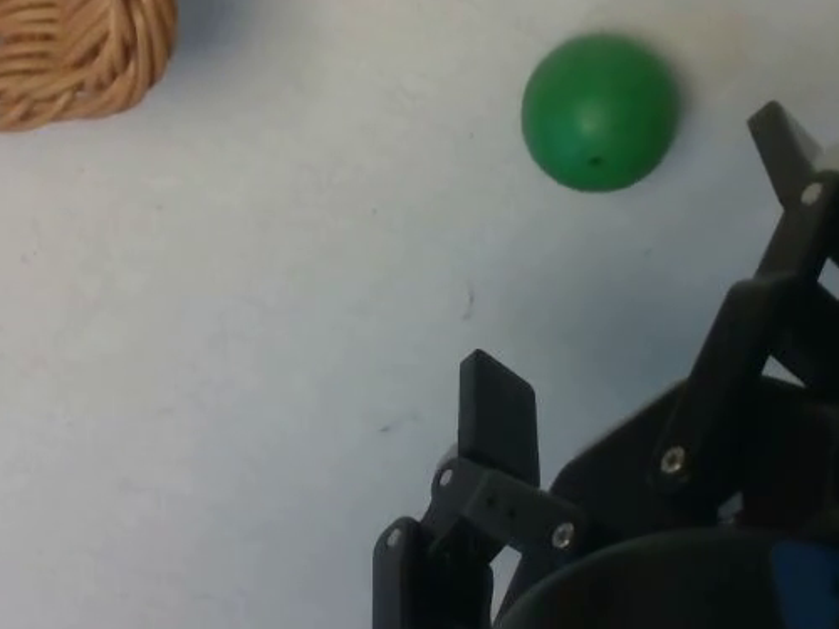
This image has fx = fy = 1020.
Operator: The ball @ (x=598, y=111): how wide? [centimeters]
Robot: Just about 4.5cm.
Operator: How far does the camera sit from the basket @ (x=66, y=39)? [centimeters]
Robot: 25.2cm, roughly.
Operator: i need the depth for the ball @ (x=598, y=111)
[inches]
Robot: About 10.9in.
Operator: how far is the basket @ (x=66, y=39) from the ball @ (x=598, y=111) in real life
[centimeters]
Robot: About 13.5cm.
